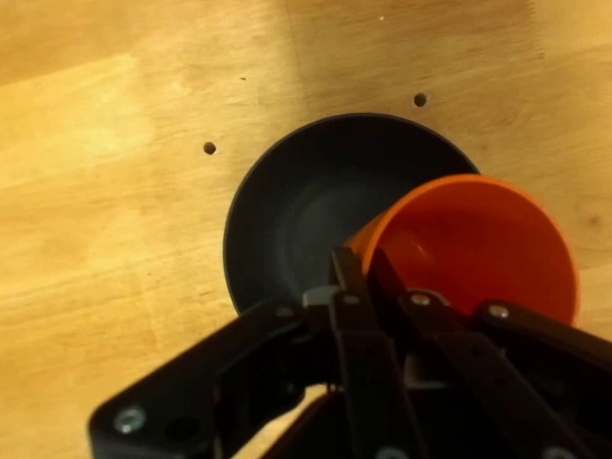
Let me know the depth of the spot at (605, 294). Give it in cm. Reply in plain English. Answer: The z-distance from the camera to the spot at (605, 294) is 35.5cm.
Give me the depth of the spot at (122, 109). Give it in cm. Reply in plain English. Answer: The camera sees the spot at (122, 109) at a depth of 35.8cm.
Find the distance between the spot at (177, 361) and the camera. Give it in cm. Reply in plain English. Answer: The depth of the spot at (177, 361) is 10.0cm.
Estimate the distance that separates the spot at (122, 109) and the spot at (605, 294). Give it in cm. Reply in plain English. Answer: The straight-line distance between the spot at (122, 109) and the spot at (605, 294) is 38.7cm.
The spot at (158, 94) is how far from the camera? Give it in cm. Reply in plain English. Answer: The camera is separated from the spot at (158, 94) by 35.6cm.
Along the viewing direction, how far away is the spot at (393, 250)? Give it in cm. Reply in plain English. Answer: From the viewpoint of this photo, the spot at (393, 250) is 24.9cm away.
